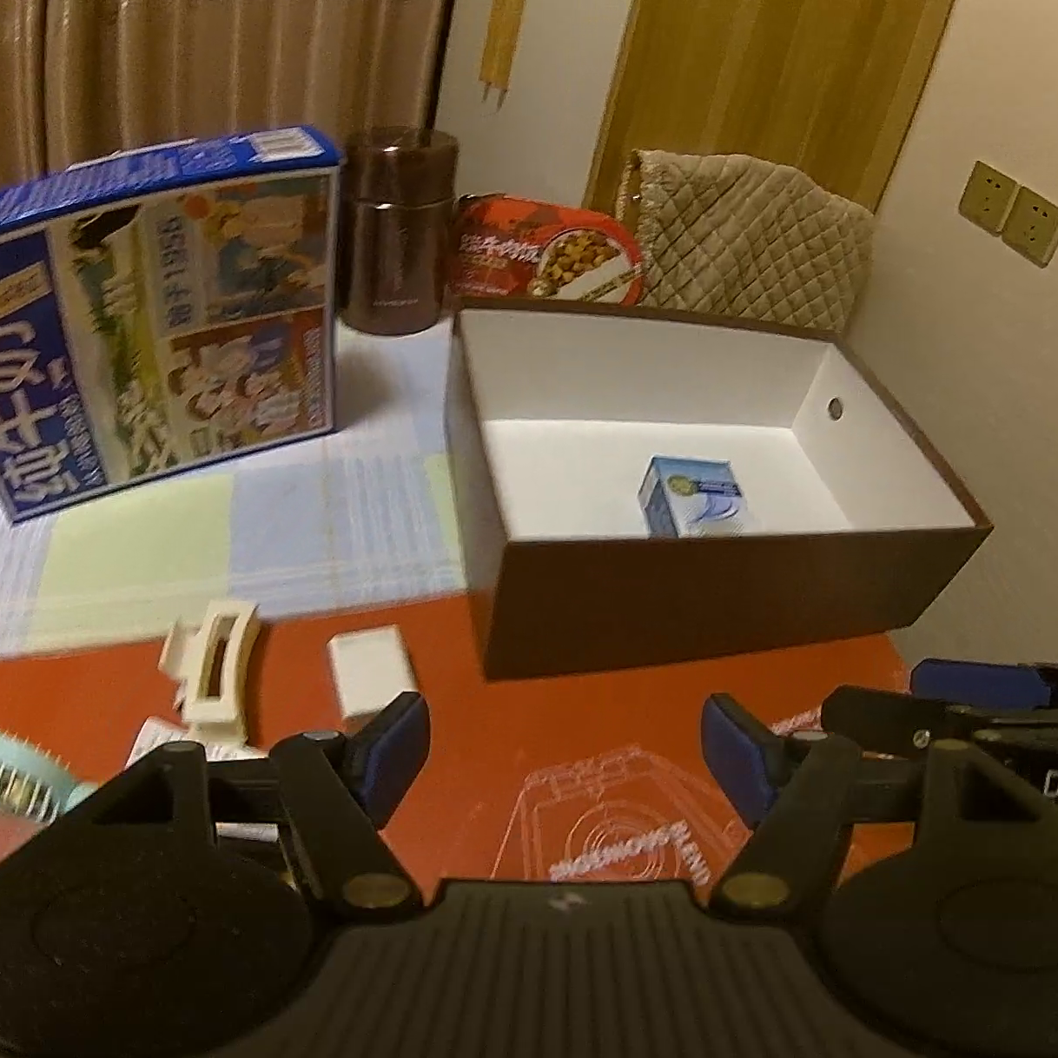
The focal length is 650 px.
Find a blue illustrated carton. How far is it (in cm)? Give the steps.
Location: (688, 495)
Opposite edges: (639, 497), (742, 494)
Apparent span = sqrt((742 - 639)^2 + (497 - 494)^2) = 103 px
Actual span: about 7.6 cm
Distance from the camera = focal length * actual span / apparent span = 650 * 7.6 / 103 = 48.0 cm
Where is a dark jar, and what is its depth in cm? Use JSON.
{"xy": [399, 174], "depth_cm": 48.8}
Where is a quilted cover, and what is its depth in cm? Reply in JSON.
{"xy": [741, 236], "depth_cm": 73.7}
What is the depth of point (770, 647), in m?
0.421
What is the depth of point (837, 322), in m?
0.886
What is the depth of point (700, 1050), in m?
0.040
